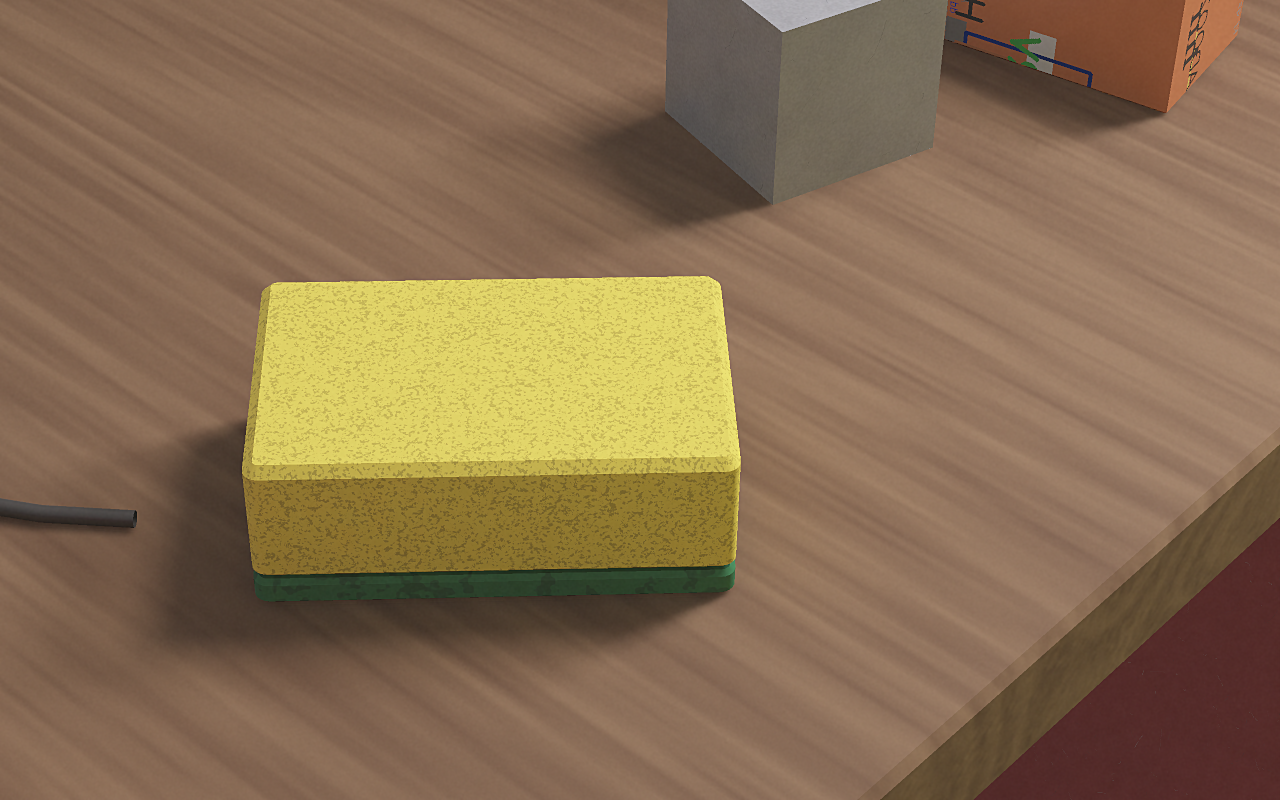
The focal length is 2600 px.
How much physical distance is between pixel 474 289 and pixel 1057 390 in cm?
12.7

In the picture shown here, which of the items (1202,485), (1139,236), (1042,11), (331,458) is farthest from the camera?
(1042,11)

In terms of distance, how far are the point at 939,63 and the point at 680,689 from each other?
0.632 ft

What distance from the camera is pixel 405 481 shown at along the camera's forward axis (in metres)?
0.479

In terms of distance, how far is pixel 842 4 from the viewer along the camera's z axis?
0.583 metres

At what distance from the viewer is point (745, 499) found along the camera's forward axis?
52.3cm

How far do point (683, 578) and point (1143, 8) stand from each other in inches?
8.29

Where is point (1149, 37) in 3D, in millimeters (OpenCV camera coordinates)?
(123, -87, 625)

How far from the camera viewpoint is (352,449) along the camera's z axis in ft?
1.579

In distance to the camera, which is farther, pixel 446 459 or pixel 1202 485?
pixel 1202 485

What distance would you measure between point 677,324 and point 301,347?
0.074 meters

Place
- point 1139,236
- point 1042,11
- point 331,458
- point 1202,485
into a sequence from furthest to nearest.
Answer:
point 1042,11
point 1139,236
point 1202,485
point 331,458

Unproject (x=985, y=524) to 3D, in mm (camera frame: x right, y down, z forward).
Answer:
(69, 25, 518)

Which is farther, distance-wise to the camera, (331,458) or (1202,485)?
(1202,485)

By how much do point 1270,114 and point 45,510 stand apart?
31.2cm

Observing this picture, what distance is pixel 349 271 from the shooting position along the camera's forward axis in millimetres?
581

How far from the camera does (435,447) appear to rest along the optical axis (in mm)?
482

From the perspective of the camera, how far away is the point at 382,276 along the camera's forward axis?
1.901 ft

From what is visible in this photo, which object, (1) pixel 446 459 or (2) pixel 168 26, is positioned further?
(2) pixel 168 26

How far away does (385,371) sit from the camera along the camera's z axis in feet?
1.638

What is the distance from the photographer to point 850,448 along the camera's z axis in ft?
1.758

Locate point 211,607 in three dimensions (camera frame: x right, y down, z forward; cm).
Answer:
(-8.2, 4.0, 49.7)
